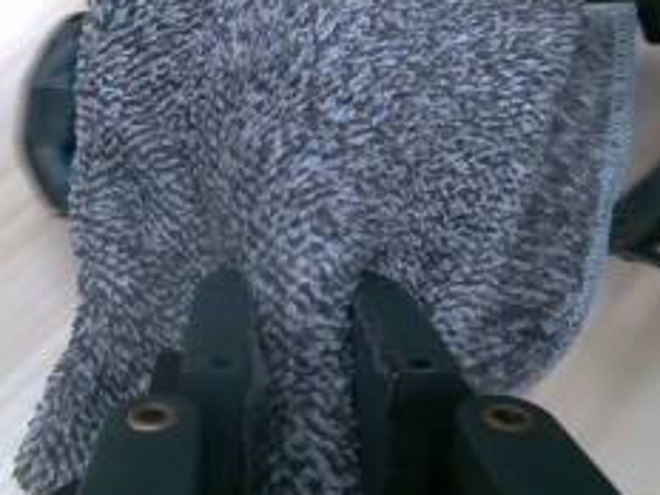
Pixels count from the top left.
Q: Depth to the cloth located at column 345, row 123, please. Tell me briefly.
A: About 10.7 cm from the camera.
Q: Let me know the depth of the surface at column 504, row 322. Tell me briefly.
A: 11.1 cm.
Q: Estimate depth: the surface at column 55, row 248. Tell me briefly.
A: I'd say 18.4 cm.
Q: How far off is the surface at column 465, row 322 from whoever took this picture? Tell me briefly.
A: I'd estimate 10.8 cm.
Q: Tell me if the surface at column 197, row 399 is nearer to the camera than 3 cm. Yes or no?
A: No.
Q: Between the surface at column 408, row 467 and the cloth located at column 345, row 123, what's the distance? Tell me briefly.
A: My estimate is 5.7 cm.
